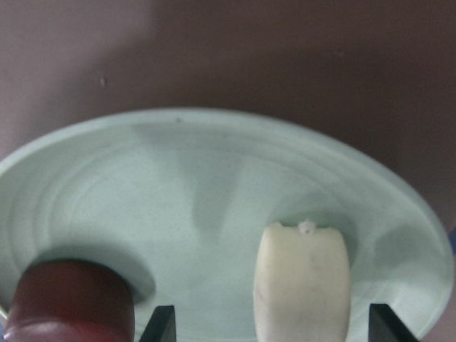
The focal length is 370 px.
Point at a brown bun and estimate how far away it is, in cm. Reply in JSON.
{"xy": [71, 311], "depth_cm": 15.4}
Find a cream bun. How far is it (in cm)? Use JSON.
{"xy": [302, 287], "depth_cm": 13.7}
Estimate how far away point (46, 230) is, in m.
0.163
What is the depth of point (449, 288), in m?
0.142
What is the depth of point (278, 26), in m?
0.106
